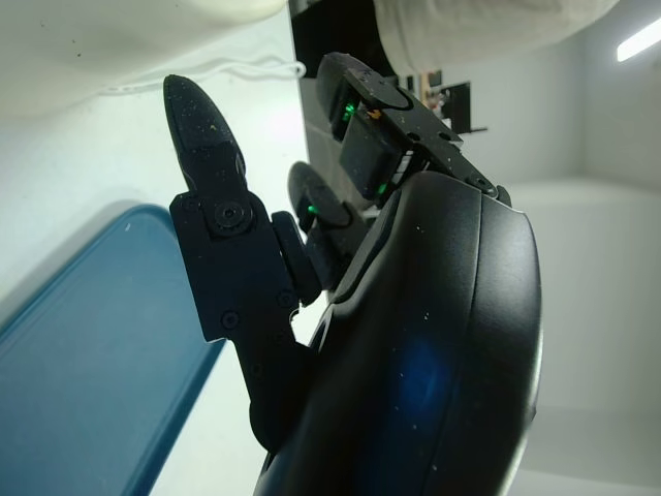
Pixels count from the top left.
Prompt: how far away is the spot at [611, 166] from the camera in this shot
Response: 11 feet

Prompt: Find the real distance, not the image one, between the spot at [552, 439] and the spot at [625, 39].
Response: 14 feet

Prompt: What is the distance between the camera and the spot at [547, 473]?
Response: 10 feet

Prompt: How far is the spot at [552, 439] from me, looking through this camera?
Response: 11 feet

